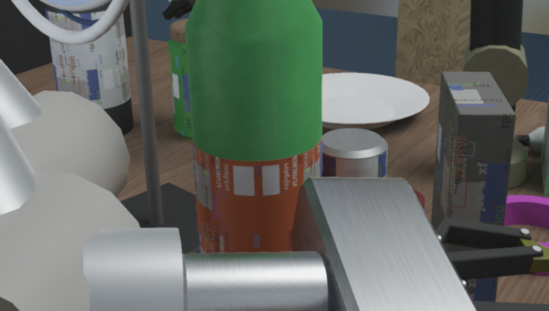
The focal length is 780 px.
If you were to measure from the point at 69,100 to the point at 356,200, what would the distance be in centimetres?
19.6

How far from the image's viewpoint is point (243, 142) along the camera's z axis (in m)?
0.487

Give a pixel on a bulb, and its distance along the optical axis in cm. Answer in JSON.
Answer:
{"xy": [533, 139], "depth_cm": 86.8}

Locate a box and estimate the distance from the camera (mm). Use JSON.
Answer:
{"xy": [472, 159], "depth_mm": 517}

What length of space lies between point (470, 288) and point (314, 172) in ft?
0.476

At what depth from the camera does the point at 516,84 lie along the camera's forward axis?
0.749 metres

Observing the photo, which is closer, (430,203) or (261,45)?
(261,45)

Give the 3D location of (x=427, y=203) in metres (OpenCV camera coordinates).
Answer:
(0.151, 0.048, 0.773)

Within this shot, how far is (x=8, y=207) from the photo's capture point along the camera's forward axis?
0.345 meters

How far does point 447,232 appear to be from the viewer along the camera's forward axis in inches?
17.21

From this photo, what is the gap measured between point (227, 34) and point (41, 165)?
5.18 inches

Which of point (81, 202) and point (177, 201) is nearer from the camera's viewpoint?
point (81, 202)

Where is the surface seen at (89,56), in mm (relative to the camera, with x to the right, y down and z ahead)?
(-213, -114, 899)

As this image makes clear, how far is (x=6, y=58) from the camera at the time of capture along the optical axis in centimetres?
117.7

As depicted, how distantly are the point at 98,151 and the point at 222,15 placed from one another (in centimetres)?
11.0

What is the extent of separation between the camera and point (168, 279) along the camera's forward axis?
0.338 meters

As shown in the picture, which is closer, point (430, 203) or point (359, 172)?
point (359, 172)

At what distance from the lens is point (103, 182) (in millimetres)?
468

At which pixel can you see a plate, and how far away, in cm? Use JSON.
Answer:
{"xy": [368, 100], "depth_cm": 104.5}

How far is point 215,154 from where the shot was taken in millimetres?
498
